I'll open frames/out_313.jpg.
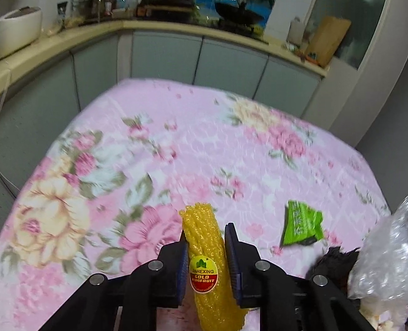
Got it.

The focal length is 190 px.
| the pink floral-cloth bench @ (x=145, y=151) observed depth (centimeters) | 22.9 |
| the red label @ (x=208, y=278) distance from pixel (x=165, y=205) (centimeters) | 11.4 |
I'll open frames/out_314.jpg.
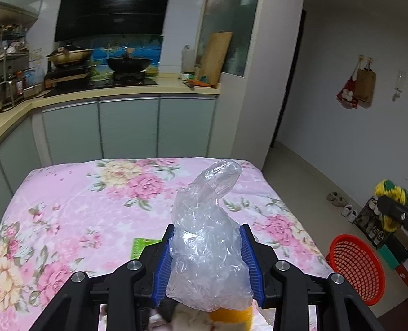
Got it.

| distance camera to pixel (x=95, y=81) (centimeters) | 109.9 |
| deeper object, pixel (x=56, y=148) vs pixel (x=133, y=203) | pixel (x=56, y=148) |
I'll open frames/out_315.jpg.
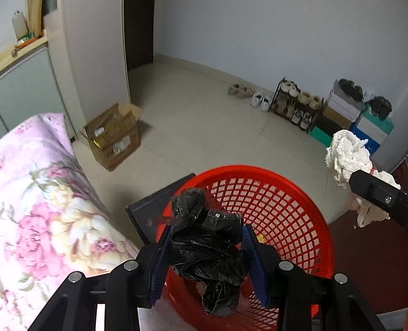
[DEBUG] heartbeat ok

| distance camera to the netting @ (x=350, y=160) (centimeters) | 11.8 |
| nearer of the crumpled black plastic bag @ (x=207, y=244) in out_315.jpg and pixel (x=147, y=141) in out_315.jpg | crumpled black plastic bag @ (x=207, y=244) in out_315.jpg |
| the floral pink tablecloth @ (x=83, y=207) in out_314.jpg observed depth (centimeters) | 31.4 |
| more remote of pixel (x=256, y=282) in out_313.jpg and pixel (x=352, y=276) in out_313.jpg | pixel (x=352, y=276) in out_313.jpg |
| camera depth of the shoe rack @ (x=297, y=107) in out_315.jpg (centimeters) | 139.9 |
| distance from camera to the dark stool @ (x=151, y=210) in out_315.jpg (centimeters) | 37.0 |
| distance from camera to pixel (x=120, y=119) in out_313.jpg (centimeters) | 25.6 |
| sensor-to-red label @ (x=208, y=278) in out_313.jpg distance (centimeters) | 8.3 |
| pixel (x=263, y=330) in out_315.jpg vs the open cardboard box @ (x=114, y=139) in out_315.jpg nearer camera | pixel (x=263, y=330) in out_315.jpg |
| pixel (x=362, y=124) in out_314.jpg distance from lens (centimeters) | 140.6 |
